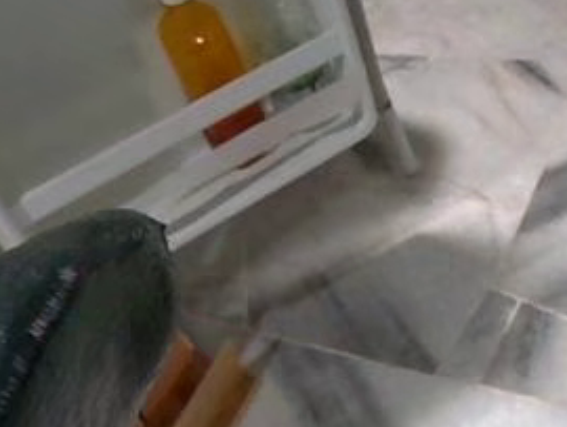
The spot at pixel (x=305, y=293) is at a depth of 1.084 m.
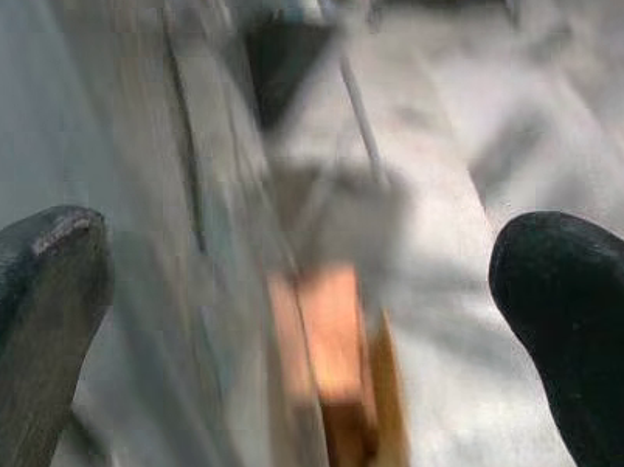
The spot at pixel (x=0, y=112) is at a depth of 0.097 m.
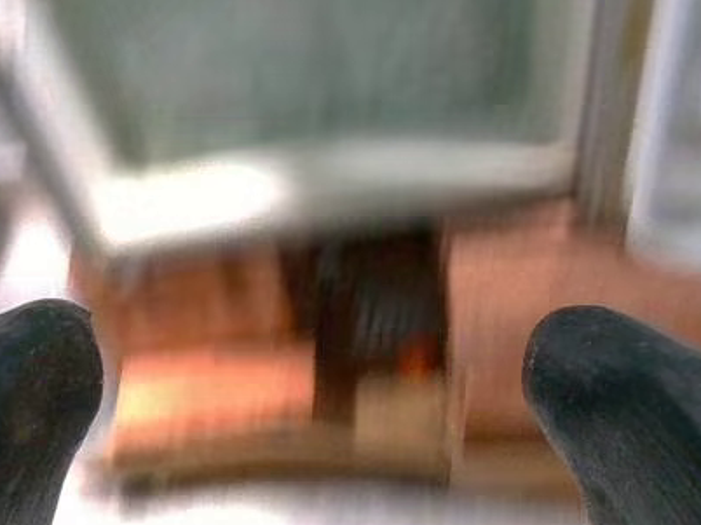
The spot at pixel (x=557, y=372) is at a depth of 0.095 m.
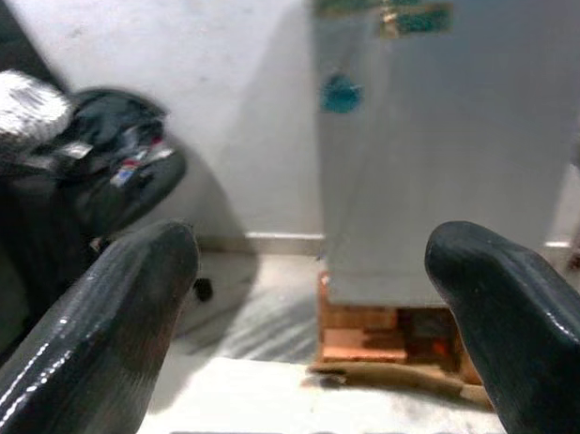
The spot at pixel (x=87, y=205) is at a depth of 0.853 m.
